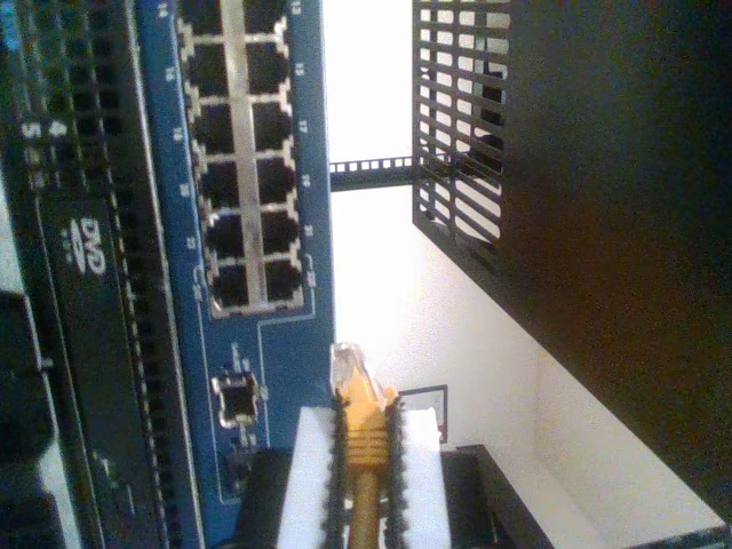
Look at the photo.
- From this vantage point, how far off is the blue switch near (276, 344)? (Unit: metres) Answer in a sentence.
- The distance from the camera to the blue switch near (276, 344) is 0.199 m.
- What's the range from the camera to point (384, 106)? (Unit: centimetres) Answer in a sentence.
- Looking through the camera, point (384, 106) is about 212.2 cm away.
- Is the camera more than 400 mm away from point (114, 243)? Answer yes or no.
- No
